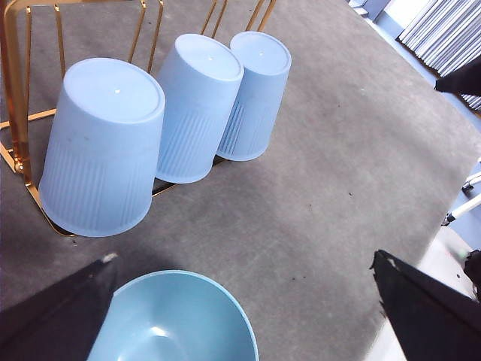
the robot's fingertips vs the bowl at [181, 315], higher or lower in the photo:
higher
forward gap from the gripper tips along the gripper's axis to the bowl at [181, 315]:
117 mm
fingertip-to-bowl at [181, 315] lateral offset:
53 mm left
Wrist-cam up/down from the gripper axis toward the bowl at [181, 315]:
down
